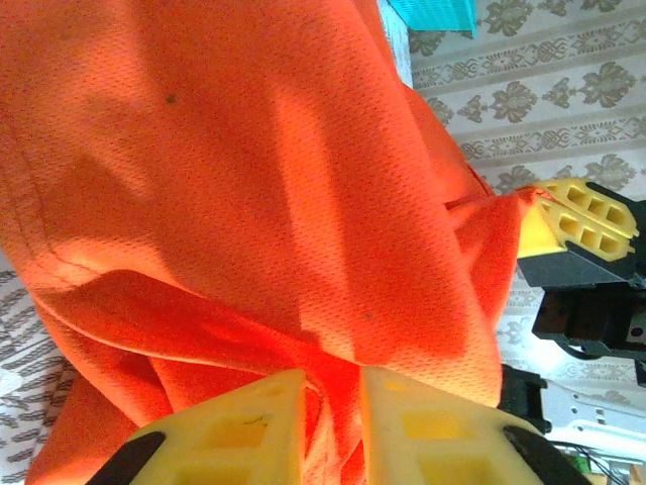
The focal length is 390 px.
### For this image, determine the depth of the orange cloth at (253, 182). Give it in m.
0.106 metres

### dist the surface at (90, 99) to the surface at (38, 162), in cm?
2.1 centimetres

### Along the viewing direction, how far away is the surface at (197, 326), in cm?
11.4 centimetres

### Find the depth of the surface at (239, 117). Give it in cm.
10.5 centimetres

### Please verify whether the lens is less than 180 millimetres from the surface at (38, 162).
yes

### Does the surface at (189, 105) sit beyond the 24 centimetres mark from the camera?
no

